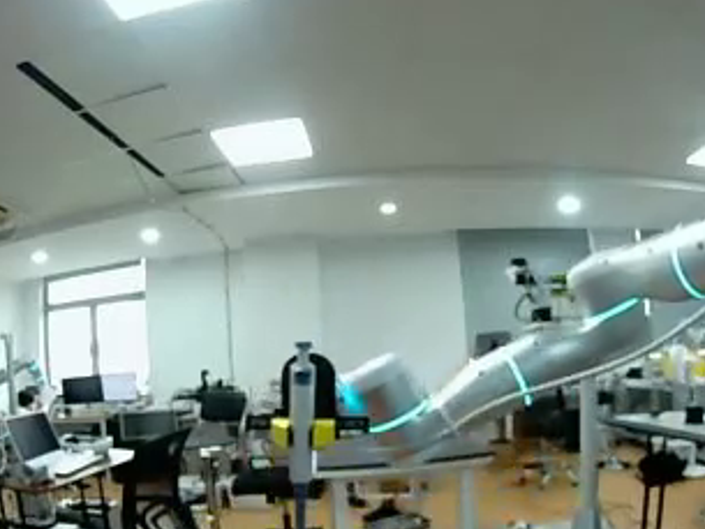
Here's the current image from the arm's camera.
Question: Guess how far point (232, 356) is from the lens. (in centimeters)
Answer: 522.2 centimeters

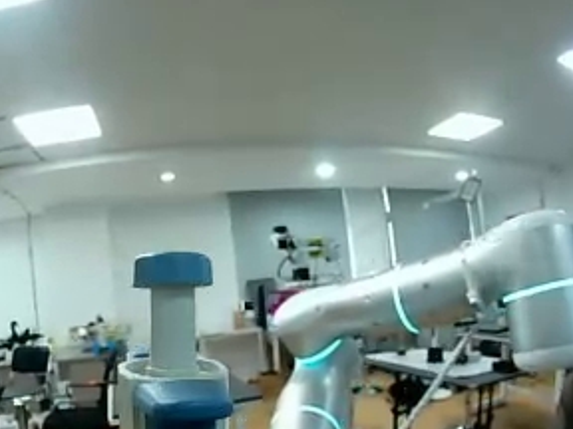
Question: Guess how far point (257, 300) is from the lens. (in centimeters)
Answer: 531.3 centimeters

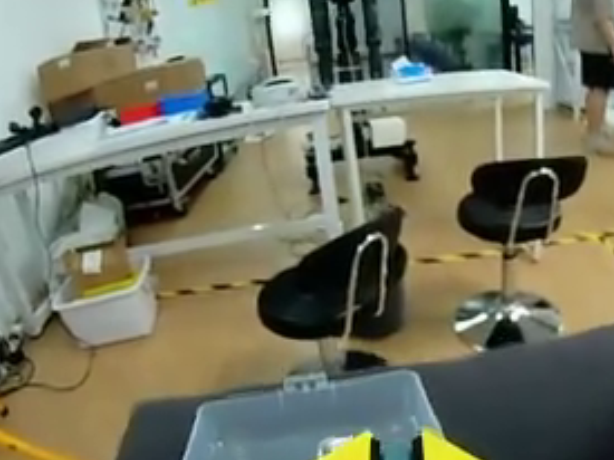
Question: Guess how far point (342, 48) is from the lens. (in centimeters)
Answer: 281.9 centimeters

